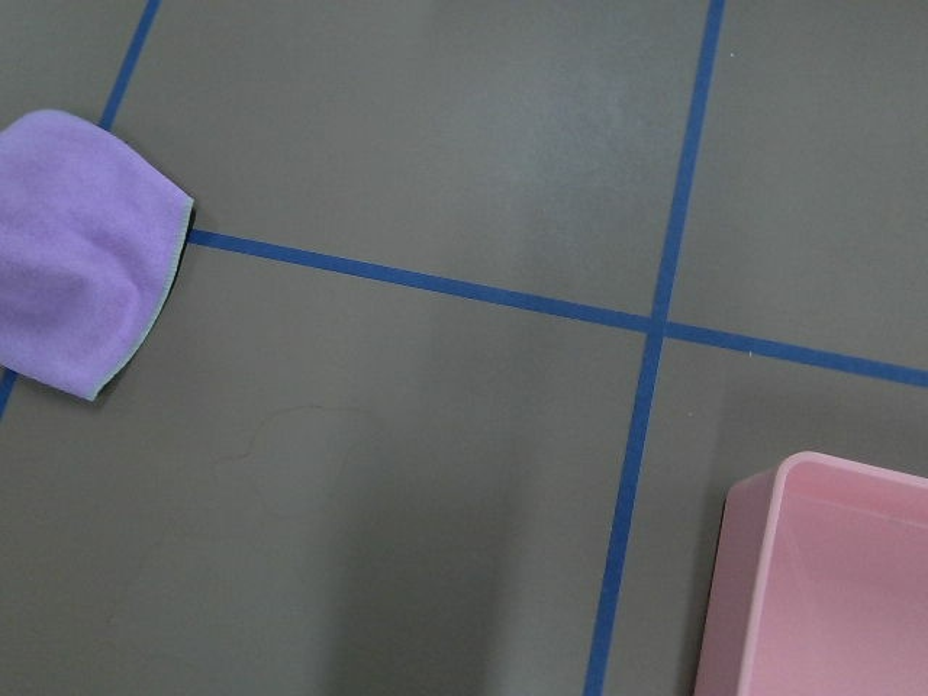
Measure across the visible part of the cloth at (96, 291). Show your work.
Physical span ≈ 18.0 cm
Opposite edges: (96, 126), (96, 395)
Span in pixels = 395 - 126 = 269 px
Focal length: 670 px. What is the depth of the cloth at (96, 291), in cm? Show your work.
Distance = focal length · physical span / span in pixels = 670 · 18.0 / 269 = 44.8 cm
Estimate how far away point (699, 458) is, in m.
0.398
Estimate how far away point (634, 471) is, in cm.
39.9
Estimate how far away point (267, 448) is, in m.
0.420
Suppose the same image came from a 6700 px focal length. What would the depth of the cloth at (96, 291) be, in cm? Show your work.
Distance = focal length · physical span / span in pixels = 6700 · 18.0 / 269 = 448.3 cm
